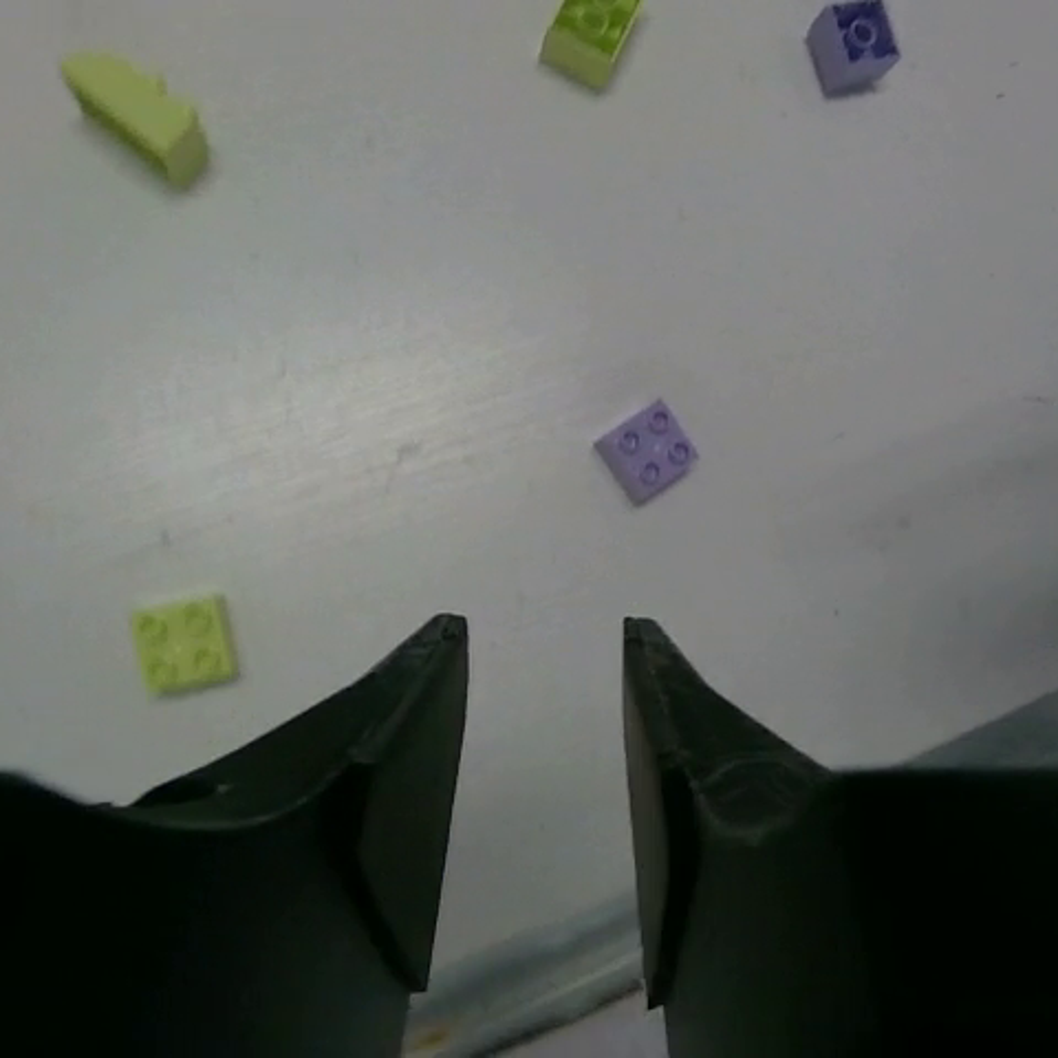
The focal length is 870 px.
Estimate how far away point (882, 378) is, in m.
0.42
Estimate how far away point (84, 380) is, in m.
0.34
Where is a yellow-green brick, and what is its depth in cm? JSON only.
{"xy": [587, 34], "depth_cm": 37.7}
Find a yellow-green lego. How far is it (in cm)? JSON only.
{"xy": [128, 100], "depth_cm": 32.0}
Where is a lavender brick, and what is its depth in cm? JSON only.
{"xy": [646, 450], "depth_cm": 37.0}
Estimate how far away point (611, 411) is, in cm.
38.8
